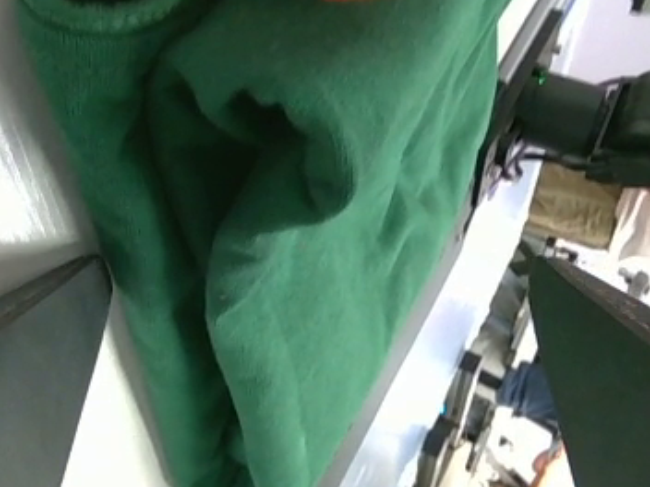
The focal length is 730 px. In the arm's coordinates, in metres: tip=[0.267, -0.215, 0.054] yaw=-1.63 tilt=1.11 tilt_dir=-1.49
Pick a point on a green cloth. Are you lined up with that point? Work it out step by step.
Green cloth: pixel (274, 141)
Going straight down, the gripper lands at: (281, 261)
Error right in the picture ≈ -0.007 m
Error up in the picture ≈ 0.040 m
Picture right, in the arm's axes = (cos(yaw), sin(yaw)) = (cos(-1.63), sin(-1.63)) = (-0.059, -0.998)
Picture up, in the arm's axes = (-sin(yaw), cos(yaw)) = (0.998, -0.059)
Move = error right × picture right + error up × picture up = -0.007 × (-0.059, -0.998) + 0.040 × (0.998, -0.059) = (0.040, 0.005) m
New position = tip + move = (0.267, -0.215) + (0.040, 0.005) = (0.307, -0.210) m
Length of the move = √(0.040² + 0.005²) = 0.040 m
Lined up (within 0.02 m)? 0.040 ≥ 0.02, so no
